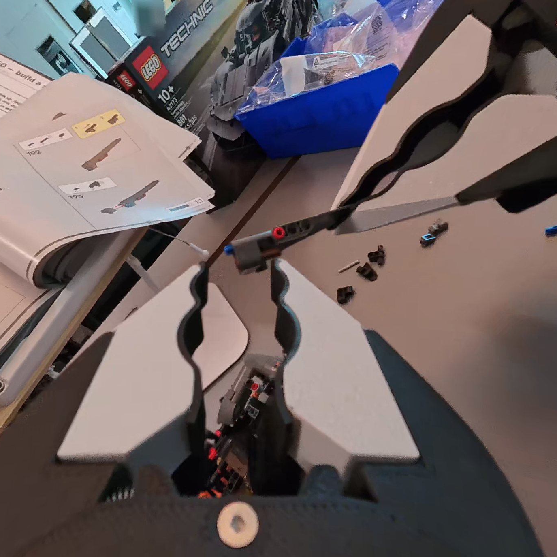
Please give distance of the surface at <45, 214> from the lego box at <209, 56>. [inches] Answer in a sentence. A string stretched from the surface at <45, 214> to the lego box at <209, 56> would measure 15.7 inches.
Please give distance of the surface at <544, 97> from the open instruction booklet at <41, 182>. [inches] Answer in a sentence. A string stretched from the surface at <544, 97> to the open instruction booklet at <41, 182> would measure 14.3 inches.
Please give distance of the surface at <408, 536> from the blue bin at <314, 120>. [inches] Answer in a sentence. A string stretched from the surface at <408, 536> to the blue bin at <314, 120> would measure 20.2 inches.
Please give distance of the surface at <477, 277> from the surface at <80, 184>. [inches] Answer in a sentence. A string stretched from the surface at <477, 277> to the surface at <80, 184> would measure 14.9 inches.
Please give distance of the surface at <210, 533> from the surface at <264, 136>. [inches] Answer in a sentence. A string stretched from the surface at <210, 533> to the surface at <264, 136> would measure 23.4 inches.
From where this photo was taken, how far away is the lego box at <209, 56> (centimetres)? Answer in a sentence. Measured from the camera, the lego box at <209, 56> is 51.9 centimetres away.
